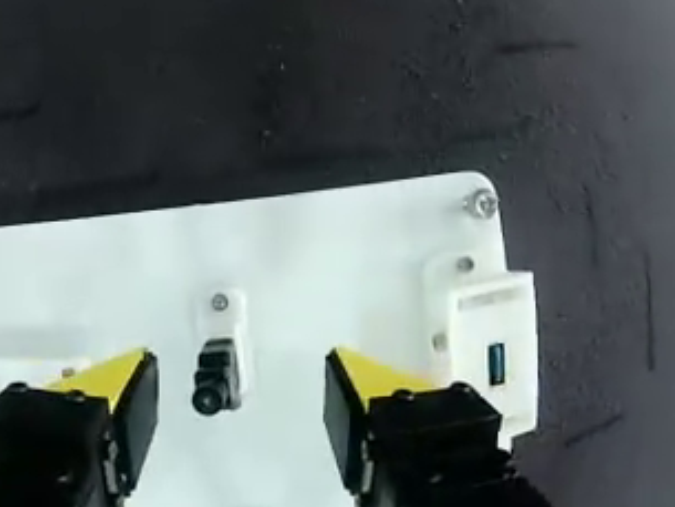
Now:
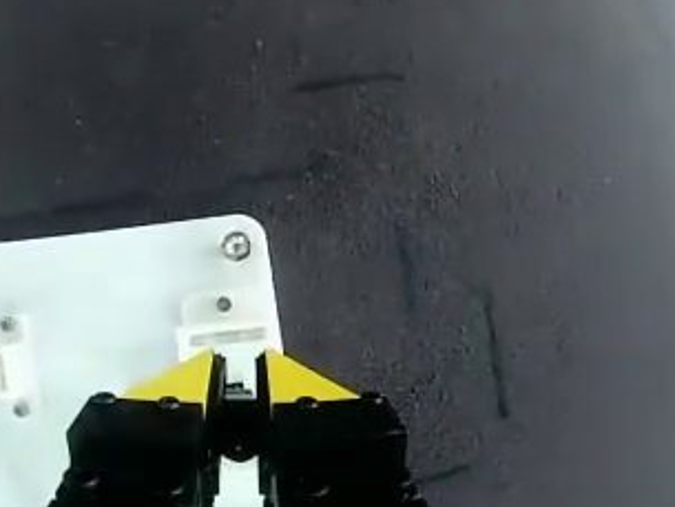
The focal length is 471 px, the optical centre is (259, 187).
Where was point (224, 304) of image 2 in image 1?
[465, 264]
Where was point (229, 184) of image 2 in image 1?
[448, 143]
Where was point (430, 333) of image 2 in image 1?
[608, 288]
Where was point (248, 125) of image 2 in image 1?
[461, 81]
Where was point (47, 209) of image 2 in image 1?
[251, 164]
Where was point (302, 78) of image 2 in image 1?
[501, 39]
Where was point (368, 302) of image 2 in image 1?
[566, 259]
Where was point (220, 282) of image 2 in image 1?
[462, 241]
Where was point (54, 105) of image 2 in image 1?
[248, 46]
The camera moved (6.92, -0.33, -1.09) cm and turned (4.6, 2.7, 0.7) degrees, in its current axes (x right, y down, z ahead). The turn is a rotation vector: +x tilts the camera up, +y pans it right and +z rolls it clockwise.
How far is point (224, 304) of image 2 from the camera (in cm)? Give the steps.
In image 1: (465, 264)
Lens distortion: too large to triangulate
Estimated depth ~ 14.8 cm
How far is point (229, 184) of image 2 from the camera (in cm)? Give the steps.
In image 1: (448, 143)
Lens distortion: too large to triangulate
Estimated depth ~ 16.7 cm
